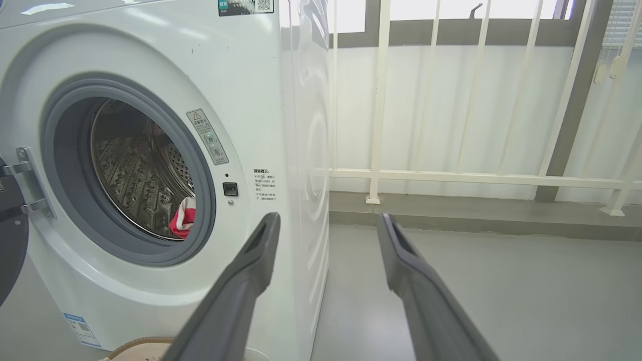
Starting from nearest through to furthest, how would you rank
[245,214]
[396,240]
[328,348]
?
1. [396,240]
2. [245,214]
3. [328,348]

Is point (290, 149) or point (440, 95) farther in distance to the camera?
point (440, 95)

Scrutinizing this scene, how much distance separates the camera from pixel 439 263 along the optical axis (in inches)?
36.19

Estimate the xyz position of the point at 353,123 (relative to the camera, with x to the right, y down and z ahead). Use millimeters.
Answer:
(172, -271, 1167)

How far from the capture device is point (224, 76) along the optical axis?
30.0 centimetres

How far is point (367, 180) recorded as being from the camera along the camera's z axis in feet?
4.096

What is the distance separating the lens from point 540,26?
942mm

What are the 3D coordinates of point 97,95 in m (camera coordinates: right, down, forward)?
(-0.325, -0.126, 0.352)

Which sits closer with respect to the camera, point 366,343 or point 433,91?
point 366,343

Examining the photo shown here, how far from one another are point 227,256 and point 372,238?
0.749m

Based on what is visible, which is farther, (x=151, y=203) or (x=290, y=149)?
(x=151, y=203)

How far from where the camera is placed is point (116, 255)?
18.23 inches

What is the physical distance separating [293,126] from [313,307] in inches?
17.18

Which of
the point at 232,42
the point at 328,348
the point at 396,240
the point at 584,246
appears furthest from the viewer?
the point at 584,246

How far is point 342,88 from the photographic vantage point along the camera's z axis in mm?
1123

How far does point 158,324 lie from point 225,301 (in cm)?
57.1

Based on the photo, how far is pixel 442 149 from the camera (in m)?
1.169

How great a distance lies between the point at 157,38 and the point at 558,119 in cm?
144.6

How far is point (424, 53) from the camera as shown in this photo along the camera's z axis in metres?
1.041

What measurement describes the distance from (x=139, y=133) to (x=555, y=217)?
171.5 cm

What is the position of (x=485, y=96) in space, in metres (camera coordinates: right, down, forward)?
(0.750, -0.374, 1.066)

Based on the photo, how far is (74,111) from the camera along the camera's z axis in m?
0.389

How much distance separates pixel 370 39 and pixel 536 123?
842 millimetres
